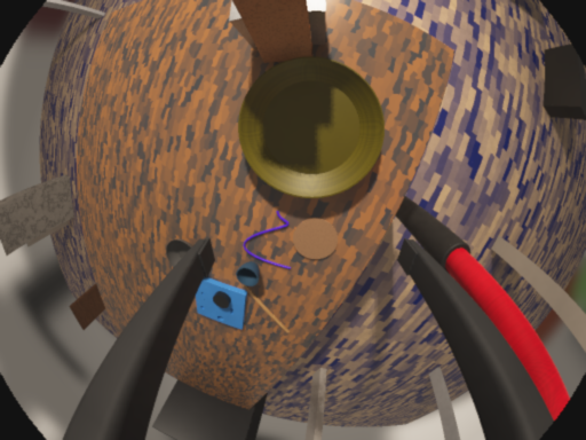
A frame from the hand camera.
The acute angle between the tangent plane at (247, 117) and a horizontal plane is 41 degrees.
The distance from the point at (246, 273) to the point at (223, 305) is 12 cm.
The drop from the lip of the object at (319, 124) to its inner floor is 3 cm.
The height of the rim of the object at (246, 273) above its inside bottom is 4 cm.
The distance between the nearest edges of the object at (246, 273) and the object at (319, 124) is 17 cm.
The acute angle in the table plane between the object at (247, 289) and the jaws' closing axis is 56 degrees.
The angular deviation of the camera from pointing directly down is 22 degrees.
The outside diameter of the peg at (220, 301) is 5 cm.
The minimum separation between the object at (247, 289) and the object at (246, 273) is 4 cm.
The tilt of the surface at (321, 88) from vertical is 89 degrees.
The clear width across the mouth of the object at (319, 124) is 24 cm.
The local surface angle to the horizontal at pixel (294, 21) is 76 degrees.
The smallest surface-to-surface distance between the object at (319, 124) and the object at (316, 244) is 5 cm.
